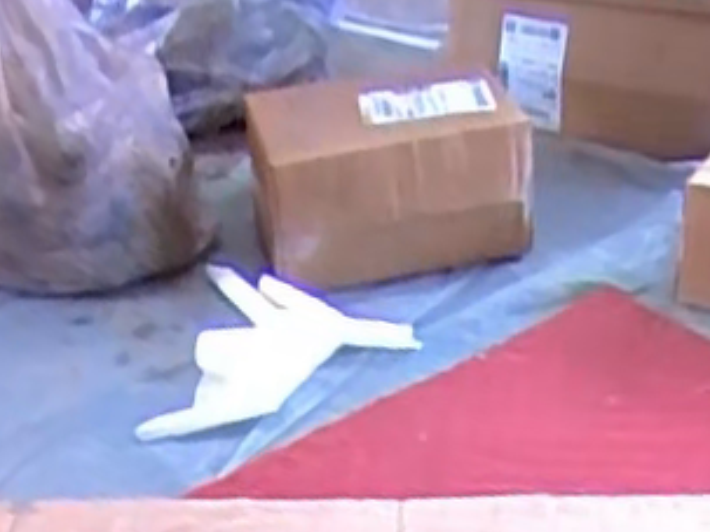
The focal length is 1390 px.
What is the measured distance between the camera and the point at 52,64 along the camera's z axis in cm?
134.6

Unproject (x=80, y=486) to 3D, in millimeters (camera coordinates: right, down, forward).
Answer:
(-241, 193, 1202)

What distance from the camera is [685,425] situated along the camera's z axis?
1.201 m

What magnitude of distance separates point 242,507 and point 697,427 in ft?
1.311

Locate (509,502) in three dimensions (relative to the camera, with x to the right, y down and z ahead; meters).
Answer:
(0.119, 0.184, 1.079)

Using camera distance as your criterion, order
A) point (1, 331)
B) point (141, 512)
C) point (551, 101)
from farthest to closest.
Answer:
point (551, 101) > point (1, 331) > point (141, 512)

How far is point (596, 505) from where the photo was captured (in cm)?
106.6

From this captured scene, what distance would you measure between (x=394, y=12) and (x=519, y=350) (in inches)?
44.60

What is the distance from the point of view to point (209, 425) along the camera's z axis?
122.4cm

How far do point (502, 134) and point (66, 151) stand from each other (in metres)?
0.423

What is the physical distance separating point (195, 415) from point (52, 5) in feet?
1.491

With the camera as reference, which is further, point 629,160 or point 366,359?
point 629,160

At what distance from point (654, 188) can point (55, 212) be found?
0.730 metres

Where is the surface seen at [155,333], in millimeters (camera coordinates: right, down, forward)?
(-200, 68, 1385)

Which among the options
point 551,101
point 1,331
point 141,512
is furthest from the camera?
point 551,101

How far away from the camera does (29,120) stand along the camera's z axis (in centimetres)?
130.8

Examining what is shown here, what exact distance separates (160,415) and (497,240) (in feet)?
1.348

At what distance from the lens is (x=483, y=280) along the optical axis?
4.620 ft

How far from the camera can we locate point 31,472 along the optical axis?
1225 mm

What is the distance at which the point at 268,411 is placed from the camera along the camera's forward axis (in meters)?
1.243

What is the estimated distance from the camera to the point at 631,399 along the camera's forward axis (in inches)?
47.95

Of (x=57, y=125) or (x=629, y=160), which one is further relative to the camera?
(x=629, y=160)
